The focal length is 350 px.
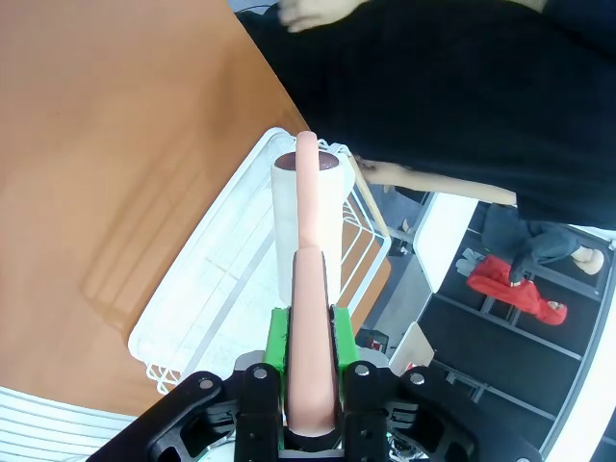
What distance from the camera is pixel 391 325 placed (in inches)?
162.51

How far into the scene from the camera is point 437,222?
1.210m

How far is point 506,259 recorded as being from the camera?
2132 millimetres

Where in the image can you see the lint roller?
(309, 212)

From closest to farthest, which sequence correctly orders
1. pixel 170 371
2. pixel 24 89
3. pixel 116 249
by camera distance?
pixel 24 89 < pixel 116 249 < pixel 170 371

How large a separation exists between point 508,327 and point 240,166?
15.664 feet

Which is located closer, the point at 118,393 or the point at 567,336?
the point at 118,393

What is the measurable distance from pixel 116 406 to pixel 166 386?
97 millimetres

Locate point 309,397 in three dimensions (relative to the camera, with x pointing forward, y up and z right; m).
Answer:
(0.109, -0.054, 0.001)

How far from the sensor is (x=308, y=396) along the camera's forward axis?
0.109 m

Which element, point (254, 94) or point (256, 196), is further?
point (256, 196)

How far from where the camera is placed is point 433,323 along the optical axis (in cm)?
476.9

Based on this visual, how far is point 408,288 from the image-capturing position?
417.4cm

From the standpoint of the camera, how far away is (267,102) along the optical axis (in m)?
0.513

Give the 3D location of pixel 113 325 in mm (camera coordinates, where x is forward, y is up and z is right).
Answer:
(426, -125, -272)

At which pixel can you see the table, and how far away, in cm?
[116,125], 35.2 cm

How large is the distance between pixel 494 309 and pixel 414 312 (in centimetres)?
117.5

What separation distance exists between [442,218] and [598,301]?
4190 millimetres

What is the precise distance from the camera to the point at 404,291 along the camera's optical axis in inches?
161.12
